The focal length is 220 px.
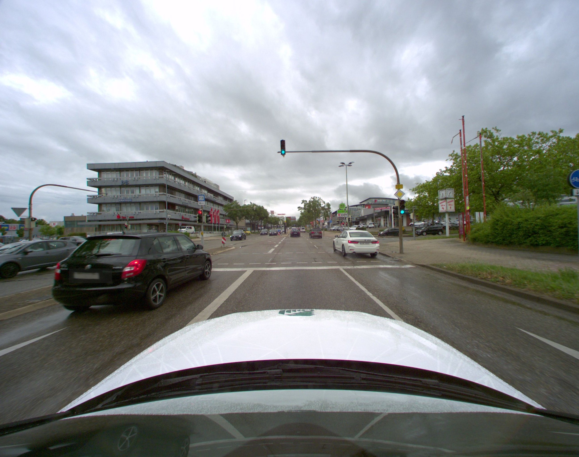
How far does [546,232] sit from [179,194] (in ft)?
211

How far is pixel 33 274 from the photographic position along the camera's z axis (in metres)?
9.08

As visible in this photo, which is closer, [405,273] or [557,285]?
[557,285]

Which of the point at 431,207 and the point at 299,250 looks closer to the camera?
the point at 299,250

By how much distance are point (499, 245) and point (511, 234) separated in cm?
116

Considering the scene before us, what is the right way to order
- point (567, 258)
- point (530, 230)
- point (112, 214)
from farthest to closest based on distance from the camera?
1. point (112, 214)
2. point (530, 230)
3. point (567, 258)

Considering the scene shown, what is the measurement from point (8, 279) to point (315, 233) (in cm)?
2716

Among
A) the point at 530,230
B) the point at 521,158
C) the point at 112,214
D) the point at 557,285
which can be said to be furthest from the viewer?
the point at 112,214

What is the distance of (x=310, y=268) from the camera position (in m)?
8.11

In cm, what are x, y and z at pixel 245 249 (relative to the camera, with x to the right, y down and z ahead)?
(-356, 163, 1608)

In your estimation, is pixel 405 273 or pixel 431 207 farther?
pixel 431 207

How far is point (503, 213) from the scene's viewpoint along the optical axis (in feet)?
39.5

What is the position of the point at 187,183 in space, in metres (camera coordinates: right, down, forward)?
(-30.40, -12.30, 62.33)

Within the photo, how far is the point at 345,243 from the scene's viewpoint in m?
11.2

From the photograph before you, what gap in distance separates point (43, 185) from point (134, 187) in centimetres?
3601

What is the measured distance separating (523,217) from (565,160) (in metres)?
20.6

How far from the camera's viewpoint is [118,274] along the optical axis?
3747 mm

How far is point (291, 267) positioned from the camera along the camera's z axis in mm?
8325

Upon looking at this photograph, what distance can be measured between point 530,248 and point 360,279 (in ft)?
33.9

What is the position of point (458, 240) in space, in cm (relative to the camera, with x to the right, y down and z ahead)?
(1264, 101, 1664)

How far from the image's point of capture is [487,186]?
23071mm

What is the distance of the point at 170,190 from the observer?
5385cm

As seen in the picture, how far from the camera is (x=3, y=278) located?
27.8 ft
